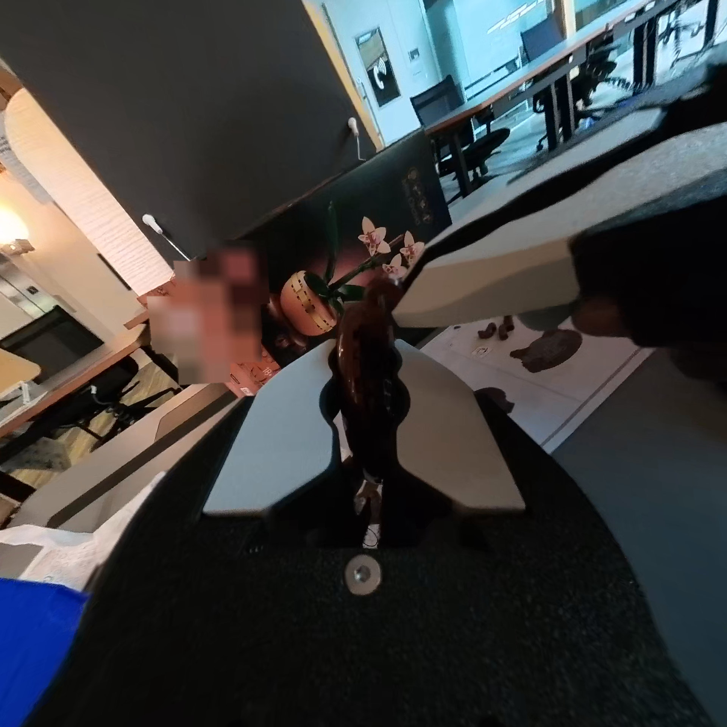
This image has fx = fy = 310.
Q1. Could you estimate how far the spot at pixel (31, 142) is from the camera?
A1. ~28.3 cm

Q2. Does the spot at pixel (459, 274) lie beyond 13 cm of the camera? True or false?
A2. False

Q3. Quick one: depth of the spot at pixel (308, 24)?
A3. ~34.0 cm

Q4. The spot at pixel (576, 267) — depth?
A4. ~6.7 cm

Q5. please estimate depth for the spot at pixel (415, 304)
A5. ~9.8 cm

